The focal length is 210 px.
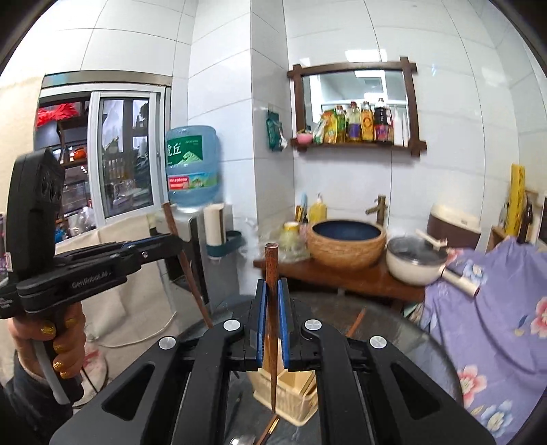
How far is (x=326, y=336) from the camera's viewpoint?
0.071 m

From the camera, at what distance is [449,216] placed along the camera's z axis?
0.692 meters

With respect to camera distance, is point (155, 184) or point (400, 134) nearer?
point (400, 134)

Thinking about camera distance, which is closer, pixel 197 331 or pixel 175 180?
pixel 197 331

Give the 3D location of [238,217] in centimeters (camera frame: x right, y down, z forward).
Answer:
(-17.7, -6.8, 106.7)

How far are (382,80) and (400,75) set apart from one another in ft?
0.398

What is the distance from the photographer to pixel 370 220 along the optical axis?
43.67 inches

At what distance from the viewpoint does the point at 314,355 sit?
66 mm

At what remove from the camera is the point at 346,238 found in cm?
105.8

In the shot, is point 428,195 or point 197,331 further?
point 428,195

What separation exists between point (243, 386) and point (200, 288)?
68.0 centimetres

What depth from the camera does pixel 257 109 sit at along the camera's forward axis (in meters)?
0.883

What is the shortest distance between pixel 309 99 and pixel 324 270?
3.244 feet

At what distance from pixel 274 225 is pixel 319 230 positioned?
236mm

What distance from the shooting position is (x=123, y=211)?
90.6 centimetres

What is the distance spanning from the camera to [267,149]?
1008 millimetres

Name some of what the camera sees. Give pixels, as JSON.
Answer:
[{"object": "round glass worktop", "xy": [410, 328]}]

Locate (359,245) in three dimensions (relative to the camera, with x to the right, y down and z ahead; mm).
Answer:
(338, 59, 780)
